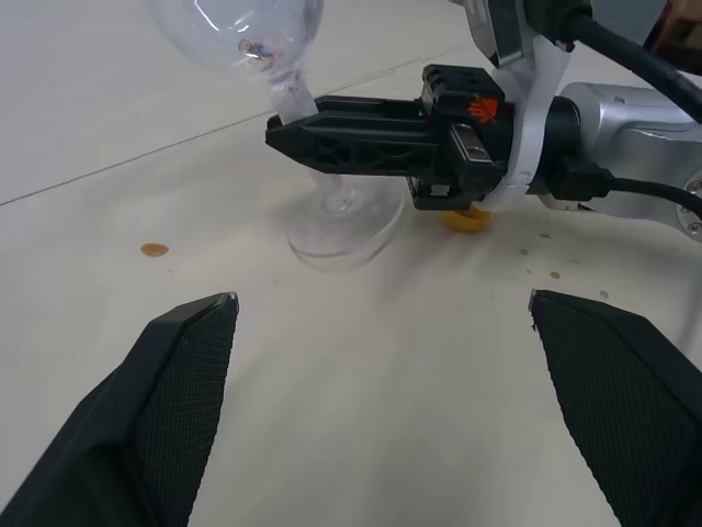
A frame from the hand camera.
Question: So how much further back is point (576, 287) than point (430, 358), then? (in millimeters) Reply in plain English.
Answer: That's about 47 mm.

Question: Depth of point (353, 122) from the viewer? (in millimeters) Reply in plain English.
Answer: About 185 mm.

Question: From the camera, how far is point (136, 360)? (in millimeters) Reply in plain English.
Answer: I'd estimate 68 mm.

